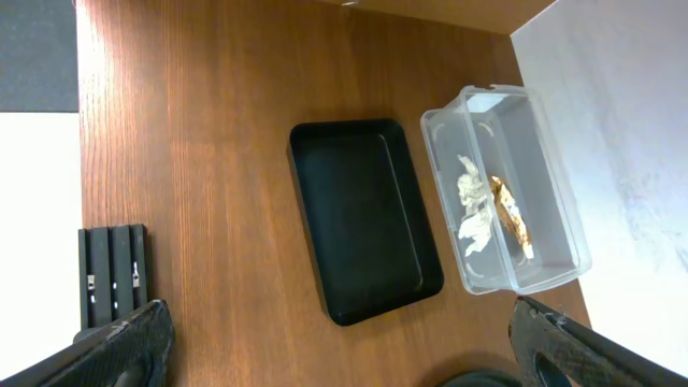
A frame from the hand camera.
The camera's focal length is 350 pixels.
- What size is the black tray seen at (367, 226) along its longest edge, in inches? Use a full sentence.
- Physically, the black tray seen at (367, 226) is about 11.1 in in length.
